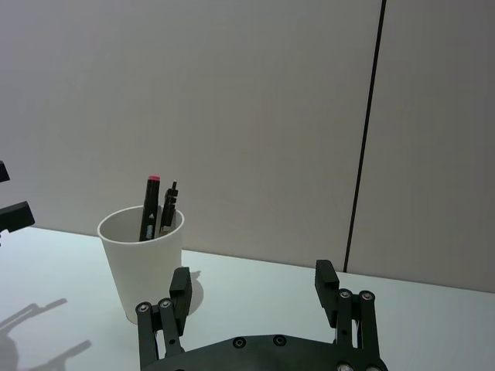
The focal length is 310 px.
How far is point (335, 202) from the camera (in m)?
0.41
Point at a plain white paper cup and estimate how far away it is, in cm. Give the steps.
Position in the image: (143, 266)
Edge pixels: (111, 272), (181, 249)
Size in pixels = √((181 - 111)² + (272 - 249)²) = 74 px
Physical size ≈ 7.3 cm
Distance from the camera = focal length · physical size / size in pixels = 310 · 7.3 / 74 = 30.6 cm
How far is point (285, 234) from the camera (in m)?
0.44
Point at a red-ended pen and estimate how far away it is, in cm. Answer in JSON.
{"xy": [150, 208], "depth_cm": 35.3}
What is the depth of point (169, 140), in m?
0.43
